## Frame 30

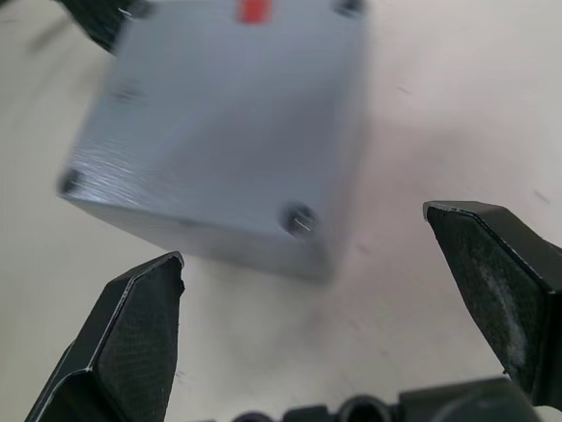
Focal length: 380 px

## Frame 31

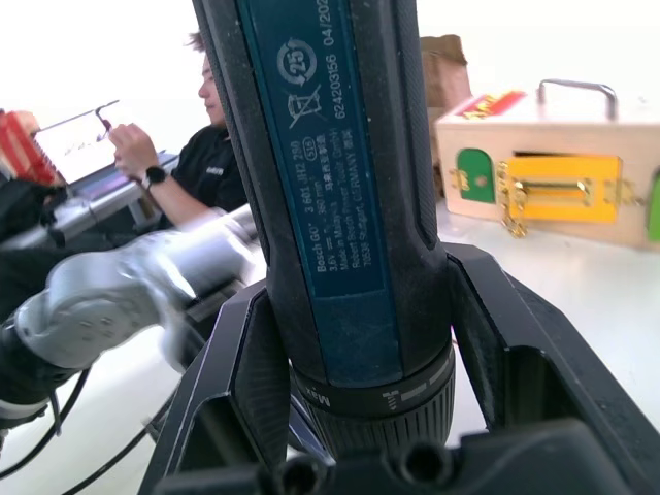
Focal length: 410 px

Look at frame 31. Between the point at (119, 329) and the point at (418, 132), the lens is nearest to the point at (418, 132).
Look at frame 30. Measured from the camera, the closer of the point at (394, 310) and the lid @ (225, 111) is the lid @ (225, 111).
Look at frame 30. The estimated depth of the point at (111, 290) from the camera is eight centimetres.
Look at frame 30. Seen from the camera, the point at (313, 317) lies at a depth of twelve centimetres.
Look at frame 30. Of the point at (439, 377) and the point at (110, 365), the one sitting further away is the point at (439, 377).
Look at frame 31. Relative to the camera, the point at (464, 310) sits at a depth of seven centimetres.
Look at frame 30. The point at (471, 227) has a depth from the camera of eight centimetres.
